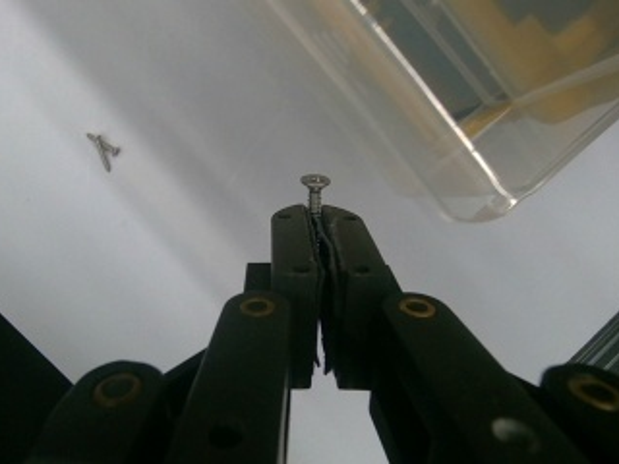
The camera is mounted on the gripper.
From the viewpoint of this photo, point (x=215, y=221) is 11.4 in away.
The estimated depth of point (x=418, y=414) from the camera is 2.6 in.
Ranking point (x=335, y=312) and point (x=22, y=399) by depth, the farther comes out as point (x=22, y=399).
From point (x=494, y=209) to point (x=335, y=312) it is 10.7 in.
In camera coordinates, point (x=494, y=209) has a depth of 12.6 in.
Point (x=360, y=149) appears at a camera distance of 12.0 in.
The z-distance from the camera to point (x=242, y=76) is 11.4 in.
